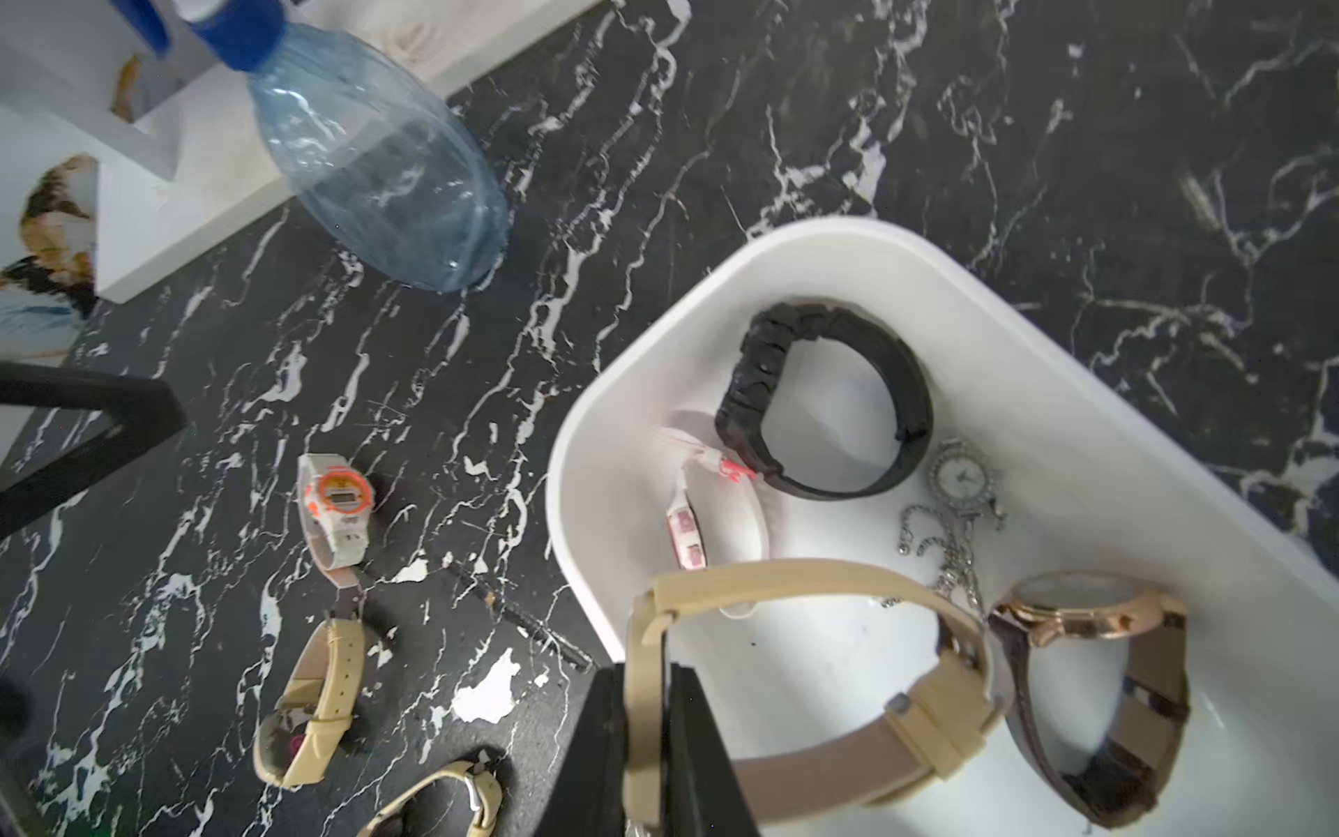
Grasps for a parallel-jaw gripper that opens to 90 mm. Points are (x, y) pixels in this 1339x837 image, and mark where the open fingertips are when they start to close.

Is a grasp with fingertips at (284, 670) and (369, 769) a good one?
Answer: Yes

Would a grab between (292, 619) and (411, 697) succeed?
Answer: Yes

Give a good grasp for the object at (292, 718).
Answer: [[292, 663], [388, 716]]

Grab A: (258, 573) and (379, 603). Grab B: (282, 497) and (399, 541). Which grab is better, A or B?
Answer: B

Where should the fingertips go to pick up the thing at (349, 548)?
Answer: [[322, 594], [358, 446]]

